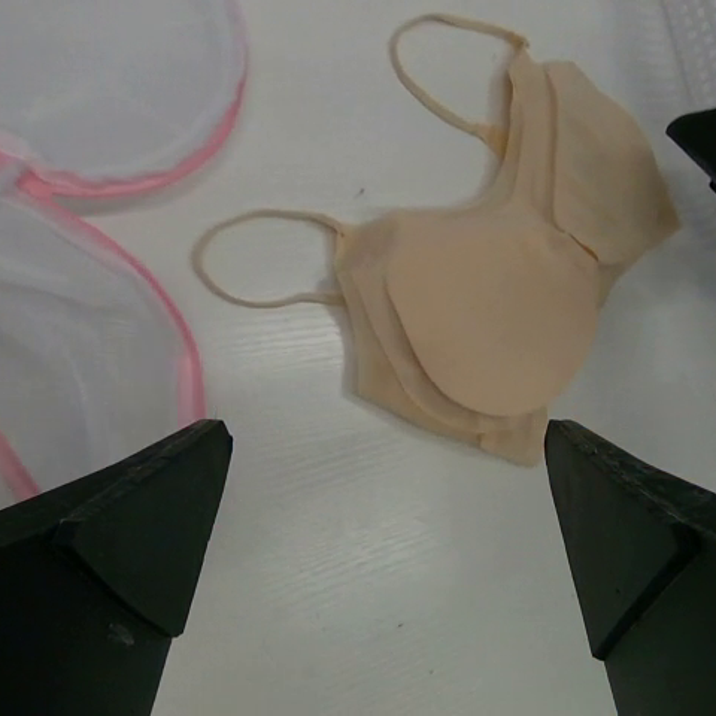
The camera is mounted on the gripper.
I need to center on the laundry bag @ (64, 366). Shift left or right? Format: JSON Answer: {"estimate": "left"}
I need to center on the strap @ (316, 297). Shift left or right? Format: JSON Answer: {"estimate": "left"}
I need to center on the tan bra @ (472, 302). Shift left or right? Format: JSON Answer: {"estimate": "right"}
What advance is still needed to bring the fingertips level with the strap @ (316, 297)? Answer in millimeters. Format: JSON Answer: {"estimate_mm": 142}
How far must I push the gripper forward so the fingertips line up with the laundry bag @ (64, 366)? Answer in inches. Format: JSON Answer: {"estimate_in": 2.7}
